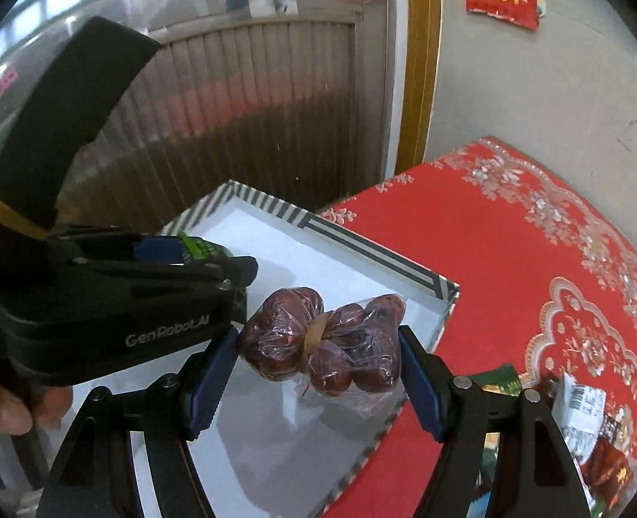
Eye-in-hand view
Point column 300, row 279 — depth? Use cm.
20.6 centimeters
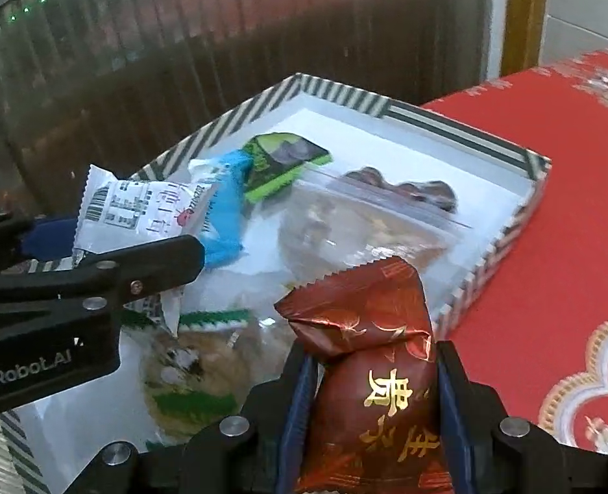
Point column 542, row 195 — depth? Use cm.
23.5 centimeters
